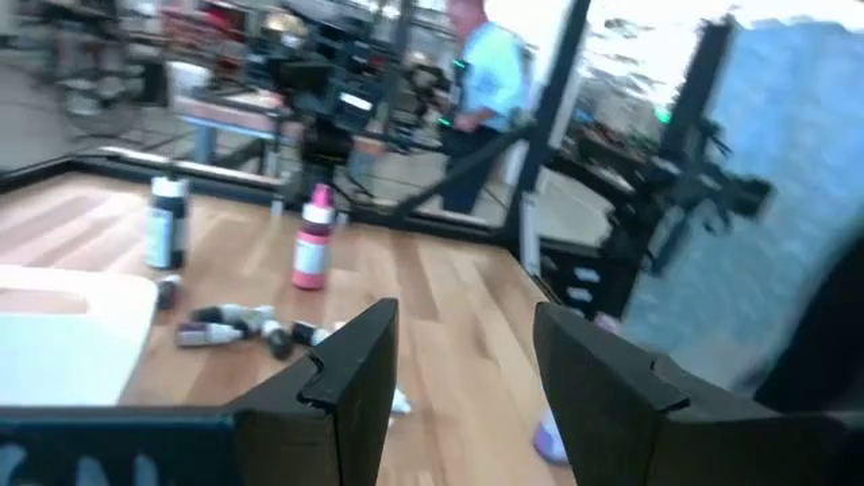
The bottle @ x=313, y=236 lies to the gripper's left.
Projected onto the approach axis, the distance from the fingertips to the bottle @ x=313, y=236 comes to 364 millimeters.
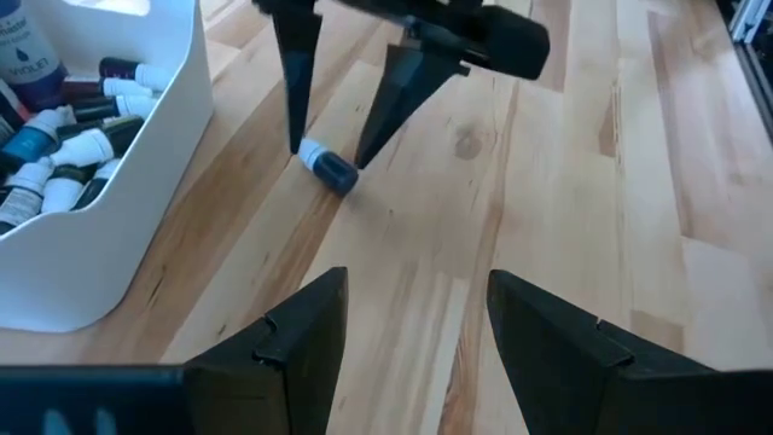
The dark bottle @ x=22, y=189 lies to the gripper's left.
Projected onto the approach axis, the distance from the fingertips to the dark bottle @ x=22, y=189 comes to 99 millimeters.
